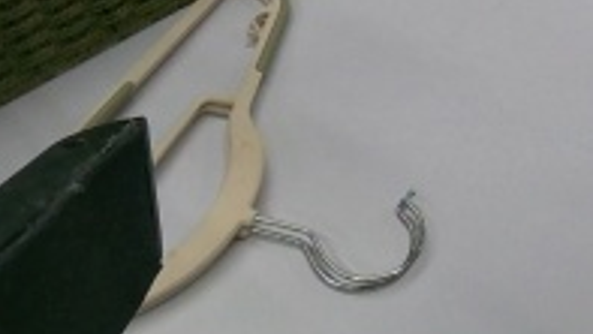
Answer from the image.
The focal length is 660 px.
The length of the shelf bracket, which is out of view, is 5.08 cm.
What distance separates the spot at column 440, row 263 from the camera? 276 mm.
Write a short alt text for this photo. Cream hangers on a white surface
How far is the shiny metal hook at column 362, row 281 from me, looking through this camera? 278 mm from the camera.
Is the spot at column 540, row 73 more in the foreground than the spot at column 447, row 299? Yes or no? no
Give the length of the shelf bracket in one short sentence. The shelf bracket is 5.08 cm long.
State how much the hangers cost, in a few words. Can't tell from the photo
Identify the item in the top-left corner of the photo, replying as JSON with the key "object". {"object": "green woven item"}
